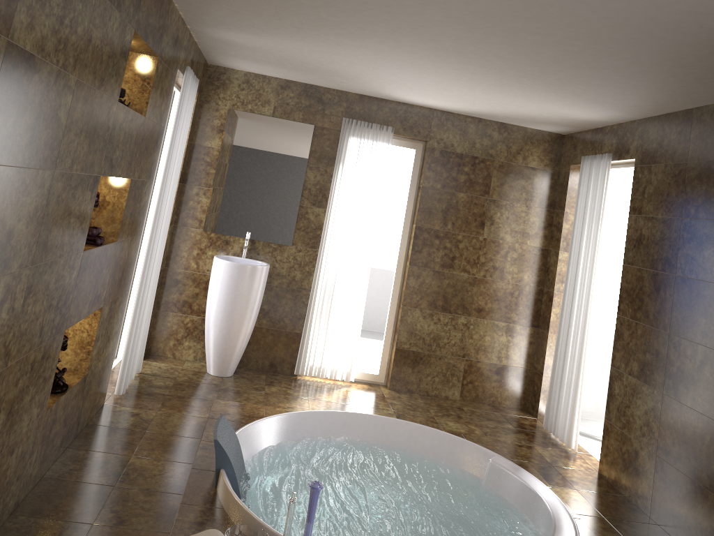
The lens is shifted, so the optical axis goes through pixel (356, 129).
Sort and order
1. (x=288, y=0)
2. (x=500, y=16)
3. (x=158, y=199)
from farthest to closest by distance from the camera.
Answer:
(x=158, y=199) > (x=288, y=0) > (x=500, y=16)

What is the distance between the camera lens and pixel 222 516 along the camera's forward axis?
253cm

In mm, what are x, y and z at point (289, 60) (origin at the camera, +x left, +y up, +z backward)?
(515, 527, -4610)

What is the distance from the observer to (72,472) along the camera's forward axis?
9.57ft

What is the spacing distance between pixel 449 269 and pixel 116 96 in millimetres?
3504

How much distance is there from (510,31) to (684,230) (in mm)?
1824

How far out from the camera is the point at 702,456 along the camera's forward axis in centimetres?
326

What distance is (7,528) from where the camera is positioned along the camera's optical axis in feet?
7.87

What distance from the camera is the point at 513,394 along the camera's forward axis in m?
5.34

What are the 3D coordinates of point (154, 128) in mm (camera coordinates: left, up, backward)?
(1254, 7, -3731)

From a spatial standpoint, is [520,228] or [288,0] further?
[520,228]

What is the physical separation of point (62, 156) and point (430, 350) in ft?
12.9

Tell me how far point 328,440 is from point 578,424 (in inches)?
78.5

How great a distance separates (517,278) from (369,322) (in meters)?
2.90

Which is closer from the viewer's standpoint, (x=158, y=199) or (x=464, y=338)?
(x=158, y=199)

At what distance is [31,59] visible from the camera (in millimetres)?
1889

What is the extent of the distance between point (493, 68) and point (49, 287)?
272cm

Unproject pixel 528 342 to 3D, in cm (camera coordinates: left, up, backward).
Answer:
(-154, -191, -541)

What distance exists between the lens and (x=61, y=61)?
212 cm

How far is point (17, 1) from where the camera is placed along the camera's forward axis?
1732 millimetres

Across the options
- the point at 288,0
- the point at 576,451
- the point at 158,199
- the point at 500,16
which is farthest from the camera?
the point at 576,451

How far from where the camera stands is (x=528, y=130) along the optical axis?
562 cm

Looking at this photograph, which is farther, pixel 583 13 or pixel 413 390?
pixel 413 390
